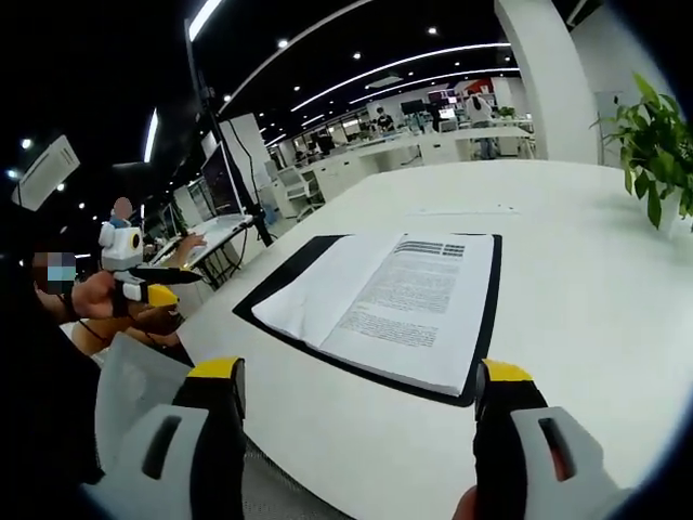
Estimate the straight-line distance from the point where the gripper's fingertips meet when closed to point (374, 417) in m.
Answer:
0.11

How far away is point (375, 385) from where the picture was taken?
224mm

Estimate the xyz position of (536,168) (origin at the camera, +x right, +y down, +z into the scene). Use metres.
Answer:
(0.695, -0.370, 0.613)

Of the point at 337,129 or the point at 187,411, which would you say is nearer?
the point at 187,411

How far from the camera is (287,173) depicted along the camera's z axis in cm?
315.6

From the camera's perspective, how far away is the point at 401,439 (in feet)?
0.53

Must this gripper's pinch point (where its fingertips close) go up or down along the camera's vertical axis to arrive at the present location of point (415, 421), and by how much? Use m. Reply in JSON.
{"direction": "down", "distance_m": 0.086}

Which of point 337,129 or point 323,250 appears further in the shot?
point 337,129

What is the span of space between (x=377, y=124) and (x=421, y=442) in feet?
19.47

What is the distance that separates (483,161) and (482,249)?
751mm

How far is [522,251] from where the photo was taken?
1.013 ft

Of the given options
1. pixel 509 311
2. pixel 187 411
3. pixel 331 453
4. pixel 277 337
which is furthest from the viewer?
pixel 277 337

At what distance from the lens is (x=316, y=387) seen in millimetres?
243

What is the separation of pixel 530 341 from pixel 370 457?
20.4cm

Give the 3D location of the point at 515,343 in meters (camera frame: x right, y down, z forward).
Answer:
(0.177, 0.087, 0.196)

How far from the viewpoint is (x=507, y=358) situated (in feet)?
0.62

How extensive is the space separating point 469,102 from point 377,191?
4.19 m

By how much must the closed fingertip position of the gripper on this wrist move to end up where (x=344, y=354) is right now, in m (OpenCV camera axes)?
(-0.016, 0.046, 0.135)

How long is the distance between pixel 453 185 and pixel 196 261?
0.80 meters

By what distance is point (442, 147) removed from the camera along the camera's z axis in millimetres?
2015

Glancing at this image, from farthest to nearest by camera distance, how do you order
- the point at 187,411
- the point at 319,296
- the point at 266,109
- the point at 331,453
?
the point at 266,109 > the point at 319,296 > the point at 331,453 > the point at 187,411

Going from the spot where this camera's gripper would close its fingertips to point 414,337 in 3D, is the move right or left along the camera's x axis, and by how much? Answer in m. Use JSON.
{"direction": "right", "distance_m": 0.063}

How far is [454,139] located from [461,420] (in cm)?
242.8

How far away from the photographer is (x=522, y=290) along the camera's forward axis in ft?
0.82

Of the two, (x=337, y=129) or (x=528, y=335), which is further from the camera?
(x=337, y=129)

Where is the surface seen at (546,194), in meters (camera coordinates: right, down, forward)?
(0.515, -0.190, 0.434)

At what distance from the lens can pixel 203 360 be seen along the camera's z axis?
0.34m
